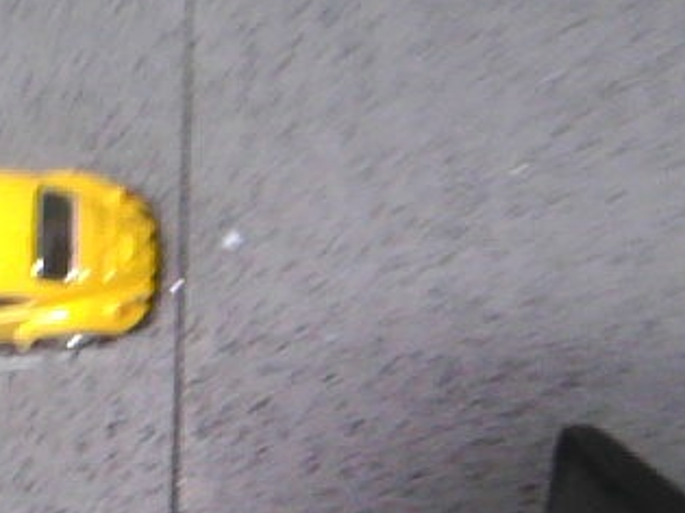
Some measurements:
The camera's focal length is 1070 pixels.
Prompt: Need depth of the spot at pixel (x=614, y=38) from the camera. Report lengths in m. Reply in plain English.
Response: Estimated at 0.321 m.

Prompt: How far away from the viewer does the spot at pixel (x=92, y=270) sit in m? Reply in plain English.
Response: Somewhere near 0.271 m.

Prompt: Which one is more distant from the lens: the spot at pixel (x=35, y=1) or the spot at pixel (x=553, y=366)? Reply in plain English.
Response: Probably the spot at pixel (x=35, y=1).

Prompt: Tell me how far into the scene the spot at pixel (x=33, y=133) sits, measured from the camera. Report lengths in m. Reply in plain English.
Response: 0.315 m.

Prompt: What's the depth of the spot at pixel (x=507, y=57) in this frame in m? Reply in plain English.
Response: The depth is 0.320 m.

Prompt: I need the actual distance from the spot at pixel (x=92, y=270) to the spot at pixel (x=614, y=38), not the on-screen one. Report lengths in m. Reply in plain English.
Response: They're about 0.166 m apart.

